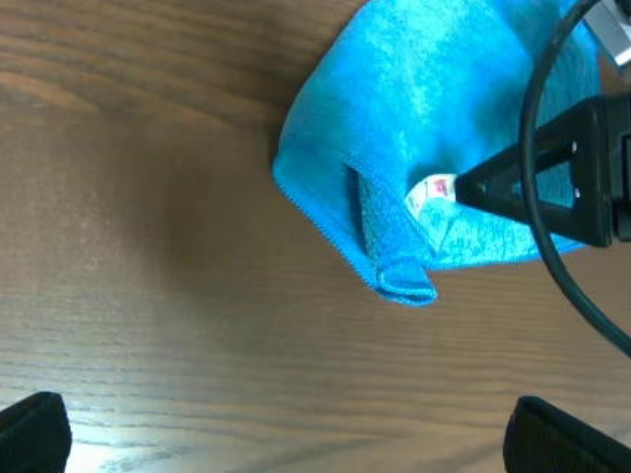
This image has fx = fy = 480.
Prompt: How far ahead, along the approach direction, is the tag at pixel (437, 186) from the gripper fingers?
[A] 19 cm
[B] 33 cm
Response: A

Prompt: the move, not forward, that aims the claw at the blue cloth at pixel (404, 111)?
[A] left: 7 cm; up: 2 cm
[B] right: 7 cm; down: 2 cm
[C] left: 7 cm; down: 2 cm
[D] right: 7 cm; up: 2 cm
Response: D

Prompt: How far away along the pointing direction is the blue cloth at pixel (404, 111) from the gripper fingertips?
[A] 34 cm
[B] 22 cm
[C] 9 cm
[D] 14 cm
Response: B

Prompt: Relative to the gripper, how far over to the left or right is the tag at pixel (437, 186)?
[A] left: 9 cm
[B] right: 9 cm
Response: B

